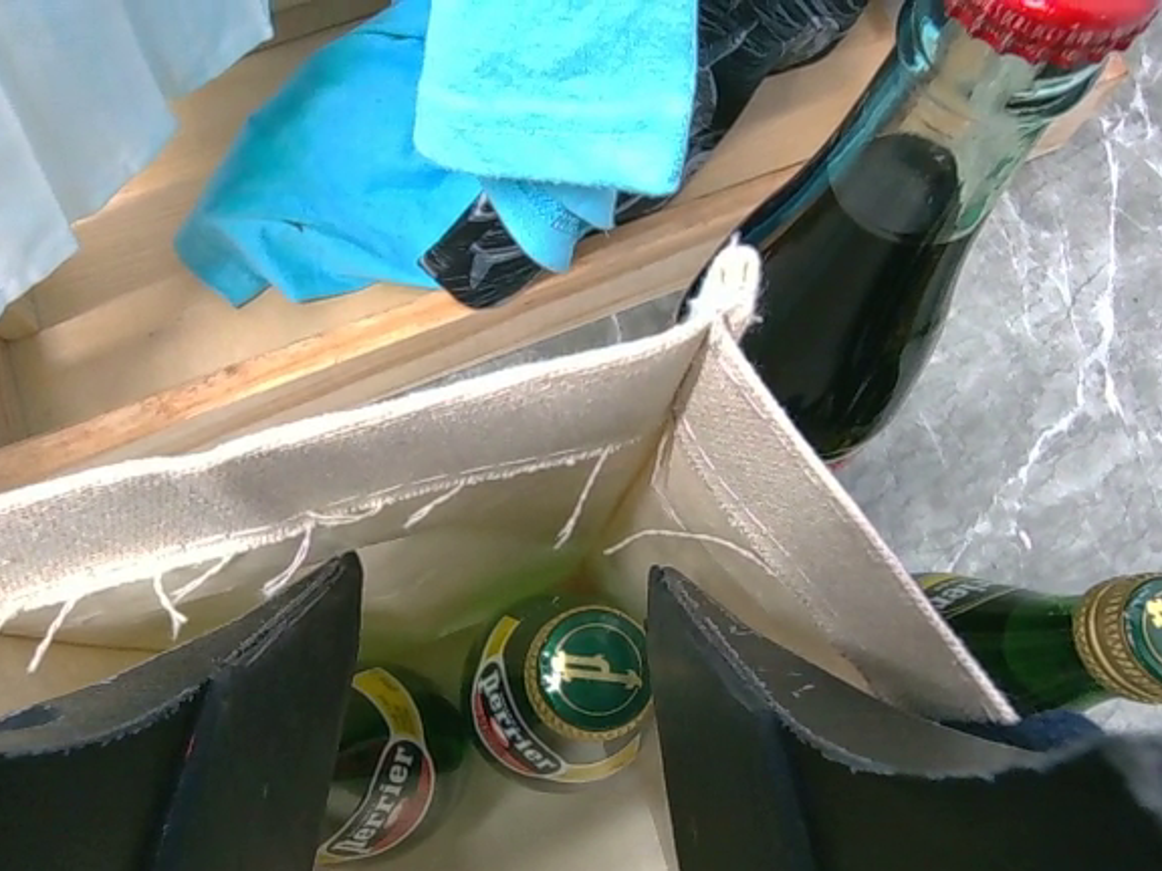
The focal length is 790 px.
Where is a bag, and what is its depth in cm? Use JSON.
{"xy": [602, 464], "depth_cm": 13.3}
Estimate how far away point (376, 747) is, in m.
0.213
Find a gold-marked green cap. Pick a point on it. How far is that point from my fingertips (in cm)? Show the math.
Where the fingertips would meet: pixel (502, 582), depth ≈ 14.9 cm
Gold-marked green cap: pixel (1130, 615), depth ≈ 16.8 cm
Ahead = object depth - fingertip depth = 16.8 - 14.9 = 1.9 cm
Right of the fingertips ≈ 13.4 cm
Down from the fingertips ≈ 1.0 cm
Total distance = sqrt(ahead^2 + right^2 + down^2) = sqrt(1.9^2 + 13.4^2 + 1.0^2) = 13.6 cm
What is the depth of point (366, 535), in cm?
13.1
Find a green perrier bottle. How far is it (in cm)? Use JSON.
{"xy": [1054, 650], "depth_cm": 18.9}
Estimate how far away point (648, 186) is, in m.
0.176
